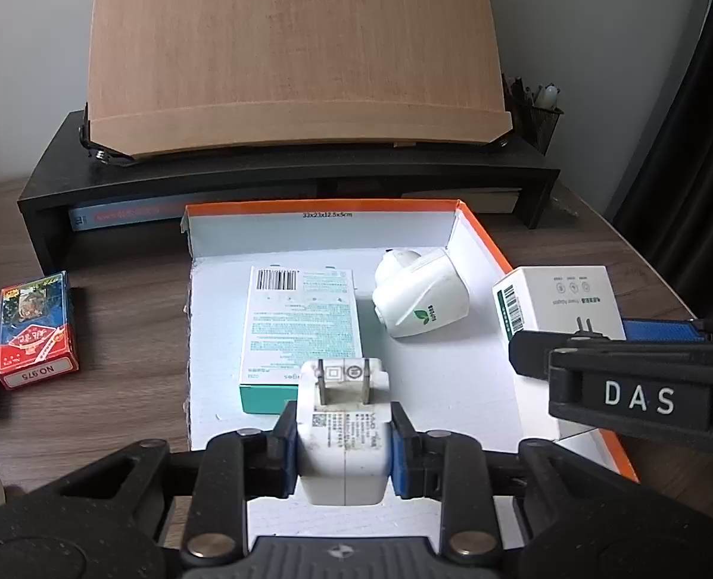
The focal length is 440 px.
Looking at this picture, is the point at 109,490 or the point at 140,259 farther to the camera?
the point at 140,259

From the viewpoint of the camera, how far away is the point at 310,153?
0.338 metres

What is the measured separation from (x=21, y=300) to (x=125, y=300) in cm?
8.5

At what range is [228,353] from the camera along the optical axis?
10.91 inches

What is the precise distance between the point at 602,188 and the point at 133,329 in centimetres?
85.1

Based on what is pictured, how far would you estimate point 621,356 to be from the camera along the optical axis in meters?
0.093

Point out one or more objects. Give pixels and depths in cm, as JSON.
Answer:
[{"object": "white charger", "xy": [345, 441], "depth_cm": 11.4}, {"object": "orange-edged tray", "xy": [483, 238], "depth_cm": 33.6}]

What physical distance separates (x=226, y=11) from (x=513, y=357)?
1.123ft

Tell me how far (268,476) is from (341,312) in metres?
0.179

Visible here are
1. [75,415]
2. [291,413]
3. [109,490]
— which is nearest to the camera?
[109,490]

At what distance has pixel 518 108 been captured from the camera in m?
0.517

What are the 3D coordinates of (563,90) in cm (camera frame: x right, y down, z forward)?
(32.7, -31.7, 60.0)

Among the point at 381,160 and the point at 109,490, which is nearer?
the point at 109,490

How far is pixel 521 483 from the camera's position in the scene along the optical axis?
0.088 m

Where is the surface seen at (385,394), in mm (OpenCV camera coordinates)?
(8, 30, 125)

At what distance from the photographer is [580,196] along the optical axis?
2.545 feet

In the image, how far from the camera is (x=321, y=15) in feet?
1.104

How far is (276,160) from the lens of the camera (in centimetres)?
32.2
